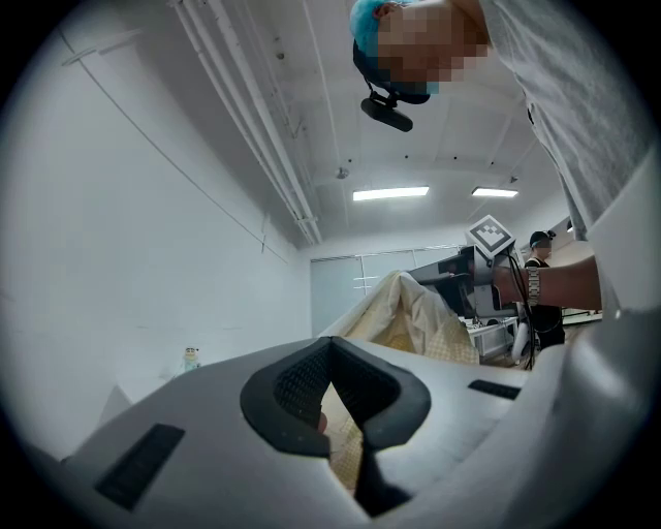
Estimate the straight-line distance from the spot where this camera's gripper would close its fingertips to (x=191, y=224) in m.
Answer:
1.413

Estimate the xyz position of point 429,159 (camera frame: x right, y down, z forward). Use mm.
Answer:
(1930, -1991, 2381)

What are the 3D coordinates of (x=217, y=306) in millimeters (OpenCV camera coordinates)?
(-969, 382, 1157)

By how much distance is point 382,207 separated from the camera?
3393 millimetres

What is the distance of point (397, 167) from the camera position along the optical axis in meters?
2.514

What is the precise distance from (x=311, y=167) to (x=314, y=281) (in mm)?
2245

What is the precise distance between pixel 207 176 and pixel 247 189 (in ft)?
2.221

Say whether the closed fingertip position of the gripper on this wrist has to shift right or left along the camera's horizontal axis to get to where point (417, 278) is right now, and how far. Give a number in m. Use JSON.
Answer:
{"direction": "right", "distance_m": 0.151}

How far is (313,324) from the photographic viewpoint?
2935mm

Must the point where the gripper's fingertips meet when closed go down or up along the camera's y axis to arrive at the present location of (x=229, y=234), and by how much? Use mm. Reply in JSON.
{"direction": "up", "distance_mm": 343}

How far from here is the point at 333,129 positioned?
1.395 meters

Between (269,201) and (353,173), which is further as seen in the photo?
(353,173)

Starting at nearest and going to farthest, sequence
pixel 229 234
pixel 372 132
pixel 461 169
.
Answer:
pixel 229 234 < pixel 372 132 < pixel 461 169

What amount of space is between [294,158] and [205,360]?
2.512 m

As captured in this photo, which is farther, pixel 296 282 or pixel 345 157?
pixel 296 282

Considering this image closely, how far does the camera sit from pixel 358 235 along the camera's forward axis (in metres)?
3.392

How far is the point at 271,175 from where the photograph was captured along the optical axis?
1.642 m

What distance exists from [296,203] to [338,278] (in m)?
1.678

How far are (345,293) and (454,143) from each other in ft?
11.891

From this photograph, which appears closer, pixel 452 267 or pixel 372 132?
pixel 452 267

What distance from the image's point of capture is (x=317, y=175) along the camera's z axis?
8.998 ft

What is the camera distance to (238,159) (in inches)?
60.97

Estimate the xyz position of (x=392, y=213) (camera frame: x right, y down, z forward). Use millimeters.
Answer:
(1501, -1159, 3427)

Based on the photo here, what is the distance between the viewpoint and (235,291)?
1.417 m

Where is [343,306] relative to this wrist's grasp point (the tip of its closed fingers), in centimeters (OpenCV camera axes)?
(27.0, 80.7, 286.1)

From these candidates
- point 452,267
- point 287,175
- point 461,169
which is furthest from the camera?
point 461,169

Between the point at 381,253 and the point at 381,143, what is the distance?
2111 mm
